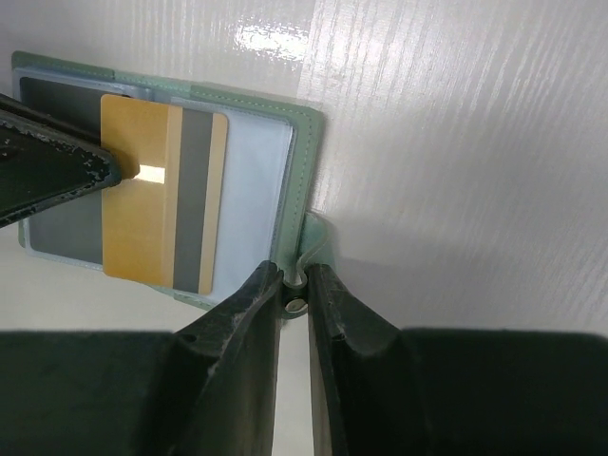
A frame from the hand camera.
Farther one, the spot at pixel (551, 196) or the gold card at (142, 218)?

The gold card at (142, 218).

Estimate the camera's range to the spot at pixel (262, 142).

15.3 centimetres.

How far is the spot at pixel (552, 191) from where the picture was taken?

13.3 centimetres.

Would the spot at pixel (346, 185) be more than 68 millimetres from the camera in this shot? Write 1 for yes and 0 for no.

1

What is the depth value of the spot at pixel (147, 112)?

15.7 centimetres.

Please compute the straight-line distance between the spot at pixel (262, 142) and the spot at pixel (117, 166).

6.4 centimetres.

